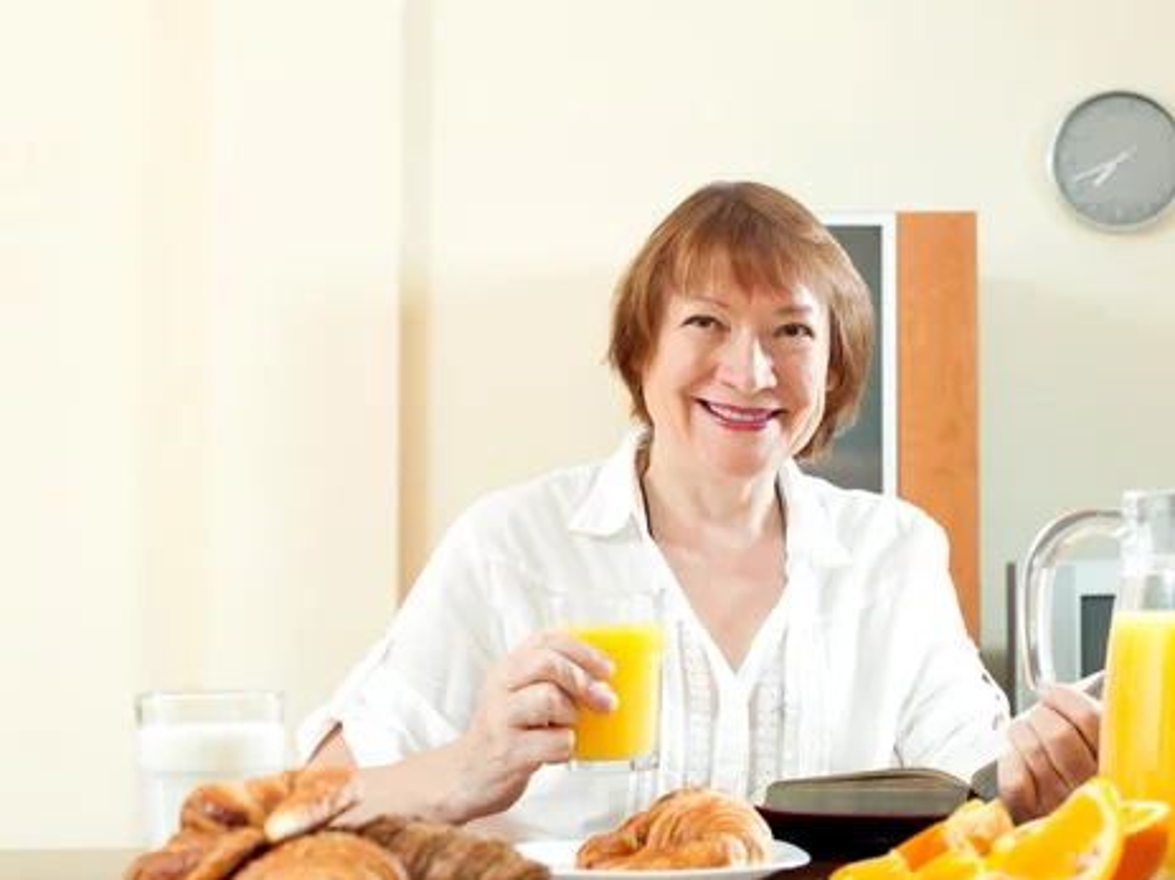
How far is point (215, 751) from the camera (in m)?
1.182
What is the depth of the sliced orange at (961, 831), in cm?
108.8
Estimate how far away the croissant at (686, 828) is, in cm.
123.1
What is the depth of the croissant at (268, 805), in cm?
94.5
